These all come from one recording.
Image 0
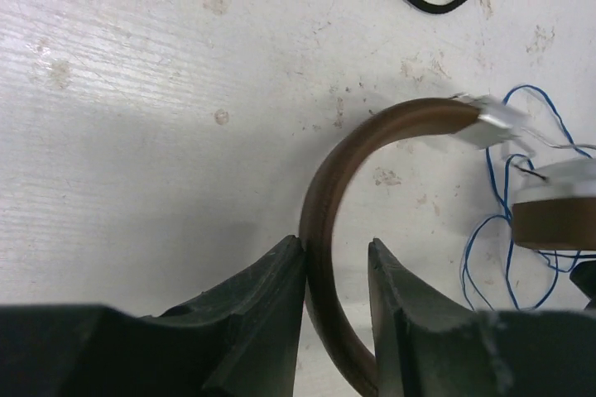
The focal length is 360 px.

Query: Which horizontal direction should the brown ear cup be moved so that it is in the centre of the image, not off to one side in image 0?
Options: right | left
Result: left
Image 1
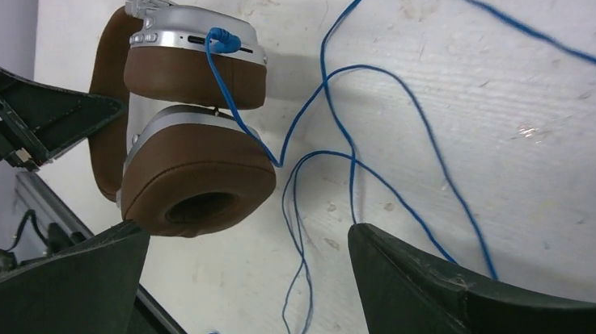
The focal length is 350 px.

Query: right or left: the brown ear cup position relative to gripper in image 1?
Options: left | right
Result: left
